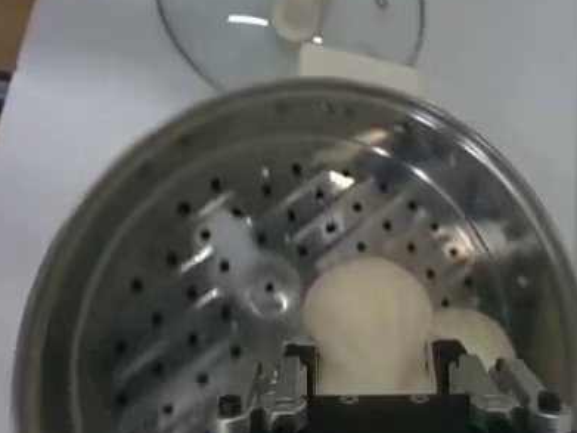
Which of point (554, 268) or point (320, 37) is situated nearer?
point (554, 268)

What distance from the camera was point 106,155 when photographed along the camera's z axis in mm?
476

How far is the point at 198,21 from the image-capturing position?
20.41 inches

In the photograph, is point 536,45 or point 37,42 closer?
point 37,42

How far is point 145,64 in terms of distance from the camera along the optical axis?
1.641 ft

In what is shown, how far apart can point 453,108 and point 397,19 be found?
4.77 inches

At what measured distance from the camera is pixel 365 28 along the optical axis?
0.550 metres

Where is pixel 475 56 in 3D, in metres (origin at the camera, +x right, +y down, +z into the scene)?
(0.227, -0.193, 0.570)

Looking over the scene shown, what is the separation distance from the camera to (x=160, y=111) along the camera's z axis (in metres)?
0.492

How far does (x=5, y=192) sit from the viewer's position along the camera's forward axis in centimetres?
45.7

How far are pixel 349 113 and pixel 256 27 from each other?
25.2cm

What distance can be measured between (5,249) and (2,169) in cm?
7.1

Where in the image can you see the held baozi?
(369, 325)

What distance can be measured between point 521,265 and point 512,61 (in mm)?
373

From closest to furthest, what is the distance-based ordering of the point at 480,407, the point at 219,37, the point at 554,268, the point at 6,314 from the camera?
the point at 480,407 → the point at 554,268 → the point at 6,314 → the point at 219,37

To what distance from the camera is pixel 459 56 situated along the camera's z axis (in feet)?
1.857

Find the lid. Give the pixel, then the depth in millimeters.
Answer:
(362, 18), 552 millimeters

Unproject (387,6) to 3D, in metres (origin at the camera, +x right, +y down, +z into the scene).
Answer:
(0.115, -0.242, 0.562)

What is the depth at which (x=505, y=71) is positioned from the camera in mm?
573
